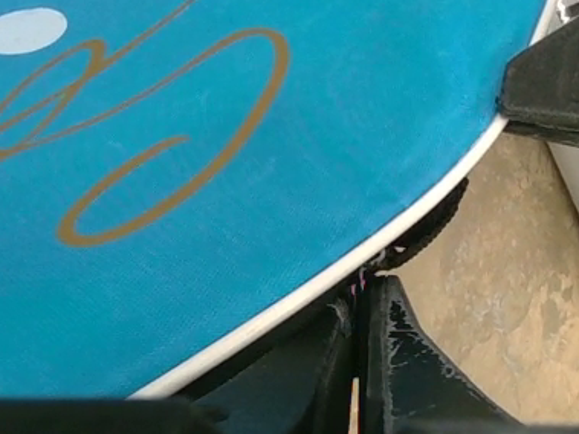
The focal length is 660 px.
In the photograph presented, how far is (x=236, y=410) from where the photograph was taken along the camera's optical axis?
0.08 metres

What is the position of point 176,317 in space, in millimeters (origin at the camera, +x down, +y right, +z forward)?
(16, -18, 113)

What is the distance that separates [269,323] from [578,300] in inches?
10.87

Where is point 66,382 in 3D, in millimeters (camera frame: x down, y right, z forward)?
(26, -34, 112)

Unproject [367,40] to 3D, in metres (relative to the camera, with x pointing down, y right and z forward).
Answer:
(-0.041, 0.018, 0.150)

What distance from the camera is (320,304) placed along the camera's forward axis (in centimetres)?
11.3

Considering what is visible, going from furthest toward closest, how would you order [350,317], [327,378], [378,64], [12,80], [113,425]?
1. [12,80]
2. [378,64]
3. [350,317]
4. [327,378]
5. [113,425]

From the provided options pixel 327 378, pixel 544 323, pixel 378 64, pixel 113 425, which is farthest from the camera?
pixel 544 323

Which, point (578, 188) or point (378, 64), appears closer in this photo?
point (378, 64)

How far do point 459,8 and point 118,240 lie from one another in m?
0.09

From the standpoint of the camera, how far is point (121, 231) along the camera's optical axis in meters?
0.13

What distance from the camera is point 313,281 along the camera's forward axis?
112 millimetres

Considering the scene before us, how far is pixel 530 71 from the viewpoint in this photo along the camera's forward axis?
126mm

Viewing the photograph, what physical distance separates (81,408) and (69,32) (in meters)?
0.16

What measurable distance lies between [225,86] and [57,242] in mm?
48

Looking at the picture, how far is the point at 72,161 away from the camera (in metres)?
0.15

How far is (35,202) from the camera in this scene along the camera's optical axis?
141 millimetres

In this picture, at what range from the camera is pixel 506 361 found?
0.31 meters

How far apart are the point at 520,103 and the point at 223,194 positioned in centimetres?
6.1

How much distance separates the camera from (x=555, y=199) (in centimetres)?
34.3

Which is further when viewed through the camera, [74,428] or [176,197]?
[176,197]

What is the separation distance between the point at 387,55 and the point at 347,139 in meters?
0.03

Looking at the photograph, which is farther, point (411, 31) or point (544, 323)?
point (544, 323)
